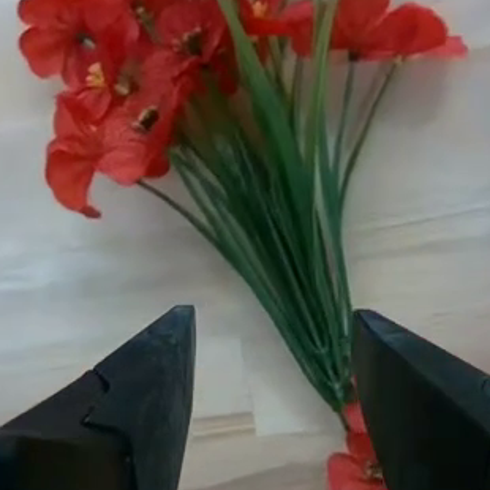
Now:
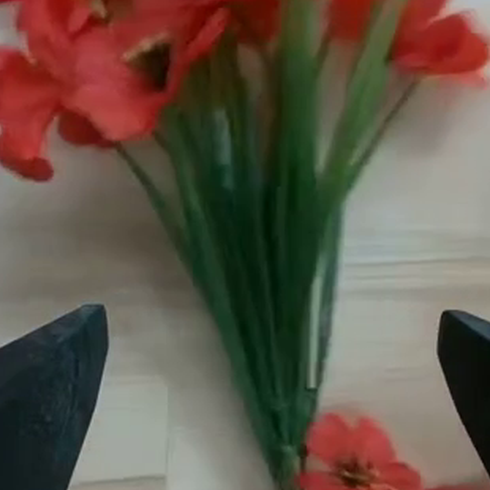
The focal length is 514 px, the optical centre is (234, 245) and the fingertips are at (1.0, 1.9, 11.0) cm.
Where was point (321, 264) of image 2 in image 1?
[326, 240]
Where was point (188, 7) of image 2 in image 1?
[169, 78]
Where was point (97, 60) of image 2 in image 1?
[115, 133]
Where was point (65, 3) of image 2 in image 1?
[83, 107]
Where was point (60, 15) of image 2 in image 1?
[82, 114]
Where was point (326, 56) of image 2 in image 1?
[302, 72]
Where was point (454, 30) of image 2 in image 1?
[408, 19]
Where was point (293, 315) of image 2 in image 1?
[311, 284]
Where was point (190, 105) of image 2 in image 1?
[197, 136]
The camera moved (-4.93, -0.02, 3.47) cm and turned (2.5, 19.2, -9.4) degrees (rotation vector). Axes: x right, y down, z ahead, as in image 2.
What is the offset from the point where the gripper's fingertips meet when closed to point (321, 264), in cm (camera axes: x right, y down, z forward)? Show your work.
In image 1: (326, 240)
Lens distortion: small
Without the rotation = (326, 240) rotated by (-2.5, -19.2, 9.4) degrees = (151, 263)
Parallax in x = 151 - 321 = -170 px
Pixels from centre = 151 - 234 = -83 px
Depth = (focal length × move right - pixels from centre × move ahead) / parallax = (514 × (-4.93) - (-83) × 3.47) / (-170) = (-2534.02 - (-288.01)) / (-170) = -2246.01 / (-170) = 13.2 cm
Right of the camera = (x - centre x) × depth / focal length = (321 - 234) × 13.2 / 514 = 2.2 cm
Down from the camera = (y - centre y) × depth / focal length = (264 - 245) × 13.2 / 514 = 0.5 cm
Offset = (right, down, depth) - fingertips = (2.2, 0.5, 13.2) - (1.0, 1.9, 11.0) = (1.2, -1.4, 2.2) cm
Between the fingers? no
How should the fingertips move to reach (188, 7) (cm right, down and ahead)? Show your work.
In image 1: (169, 78)
Lens distortion: small
Without the rotation = (169, 78) rotated by (-2.5, -19.2, 9.4) degrees = (12, 64)
Parallax in x = 12 - 188 = -176 px
Pixels from centre = 12 - 234 = -222 px
Depth = (focal length × move right - pixels from centre × move ahead) / parallax = (514 × (-4.93) - (-222) × 3.47) / (-176) = (-2534.02 - (-770.34)) / (-176) = -1763.68 / (-176) = 10.0 cm
Right of the camera = (x - centre x) × depth / focal length = (188 - 234) × 10.0 / 514 = -0.9 cm
Down from the camera = (y - centre y) × depth / focal length = (7 - 245) × 10.0 / 514 = -4.6 cm
Offset = (right, down, depth) - fingertips = (-0.9, -4.6, 10.0) - (1.0, 1.9, 11.0) = (-1.9, -6.5, -1.0) cm
Between the fingers? no
